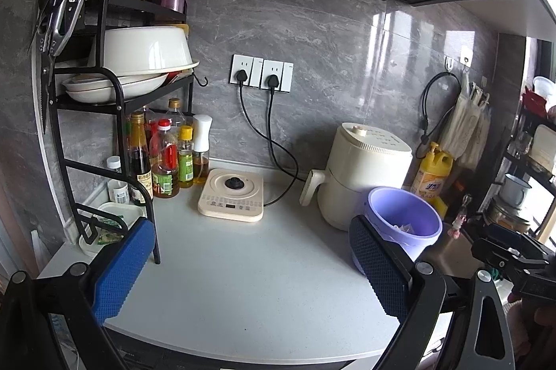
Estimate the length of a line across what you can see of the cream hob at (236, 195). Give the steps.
True size ≈ 16.9 cm
Endpoints: (202, 190), (262, 199)
Apparent size = sqrt((262 - 202)^2 + (199 - 190)^2) = 61 px
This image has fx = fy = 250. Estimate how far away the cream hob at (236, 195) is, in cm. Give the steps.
Distance from the camera = focal length * true size / apparent size = 250 * 16.9 / 61 = 69.3 cm
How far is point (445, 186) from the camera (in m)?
0.74
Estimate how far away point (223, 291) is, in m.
0.41
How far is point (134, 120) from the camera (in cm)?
52.0
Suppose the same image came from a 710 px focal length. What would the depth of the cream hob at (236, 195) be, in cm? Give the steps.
Distance from the camera = focal length * true size / apparent size = 710 * 16.9 / 61 = 196.7 cm
